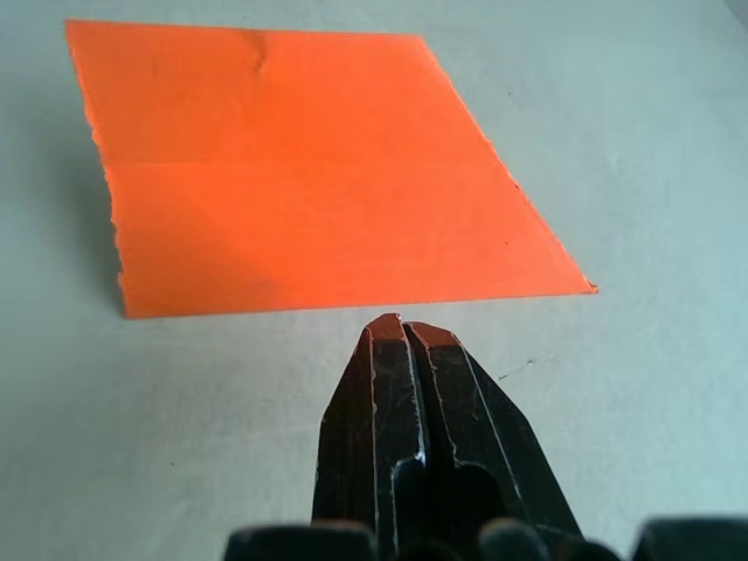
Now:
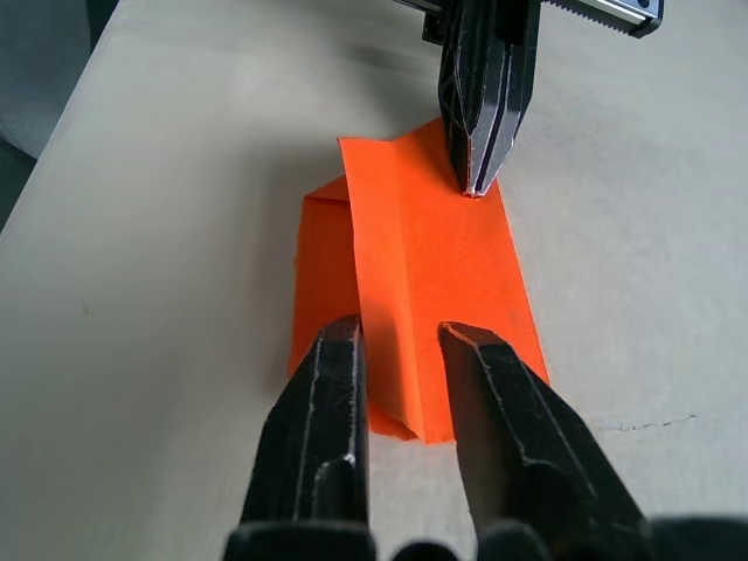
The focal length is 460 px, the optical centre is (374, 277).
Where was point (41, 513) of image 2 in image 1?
out of view
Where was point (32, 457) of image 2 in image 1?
out of view
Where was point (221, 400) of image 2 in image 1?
[23, 491]
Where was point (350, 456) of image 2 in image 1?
on the gripper
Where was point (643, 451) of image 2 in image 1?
hidden
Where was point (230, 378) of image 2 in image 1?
[32, 464]
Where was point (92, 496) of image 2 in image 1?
out of view
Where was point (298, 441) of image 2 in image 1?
on the gripper
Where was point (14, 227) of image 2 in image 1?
out of view
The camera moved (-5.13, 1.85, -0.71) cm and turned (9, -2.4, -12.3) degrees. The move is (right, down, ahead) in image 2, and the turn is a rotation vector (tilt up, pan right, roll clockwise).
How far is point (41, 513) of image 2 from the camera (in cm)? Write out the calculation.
In image 1: out of view, so can't triangulate
Depth: about 8.6 cm
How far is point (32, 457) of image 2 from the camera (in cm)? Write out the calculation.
In image 1: out of view, so can't triangulate
Depth: about 9.0 cm
